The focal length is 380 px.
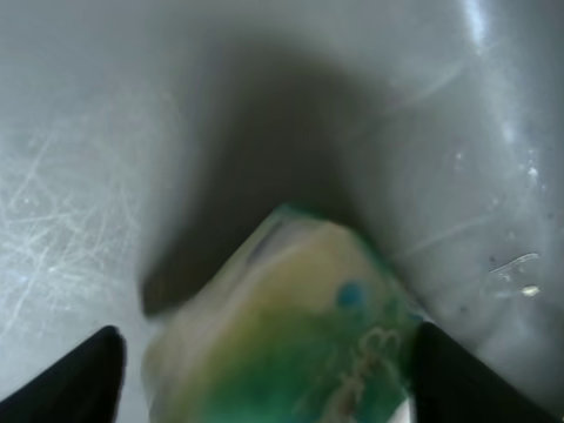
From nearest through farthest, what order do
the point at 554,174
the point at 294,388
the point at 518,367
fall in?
1. the point at 294,388
2. the point at 554,174
3. the point at 518,367

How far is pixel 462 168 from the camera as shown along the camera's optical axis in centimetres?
9.5

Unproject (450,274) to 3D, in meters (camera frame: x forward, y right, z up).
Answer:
(0.105, 0.045, -0.017)

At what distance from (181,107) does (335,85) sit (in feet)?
0.112

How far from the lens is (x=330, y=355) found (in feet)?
0.241

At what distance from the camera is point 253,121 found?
8.5cm

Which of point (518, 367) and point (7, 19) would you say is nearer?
point (7, 19)

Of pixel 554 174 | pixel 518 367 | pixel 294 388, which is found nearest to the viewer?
pixel 294 388

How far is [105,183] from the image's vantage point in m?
0.088

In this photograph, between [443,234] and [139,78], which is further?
[443,234]

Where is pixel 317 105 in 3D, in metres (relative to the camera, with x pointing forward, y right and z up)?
(0.085, 0.008, 0.024)

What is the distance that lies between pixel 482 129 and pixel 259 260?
0.196 ft

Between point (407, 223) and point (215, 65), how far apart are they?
6.0 cm

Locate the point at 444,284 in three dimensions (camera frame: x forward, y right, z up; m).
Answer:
(0.106, 0.044, -0.020)

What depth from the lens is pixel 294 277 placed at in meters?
0.077

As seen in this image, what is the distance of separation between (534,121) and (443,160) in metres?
0.020

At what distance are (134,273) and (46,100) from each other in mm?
46

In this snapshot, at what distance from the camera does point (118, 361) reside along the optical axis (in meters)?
0.083

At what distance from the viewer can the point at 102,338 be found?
0.078m

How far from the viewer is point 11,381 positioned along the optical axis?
0.109 metres

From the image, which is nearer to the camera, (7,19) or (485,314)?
(7,19)

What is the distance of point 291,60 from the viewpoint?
0.267 feet

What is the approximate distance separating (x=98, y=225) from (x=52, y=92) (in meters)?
0.032
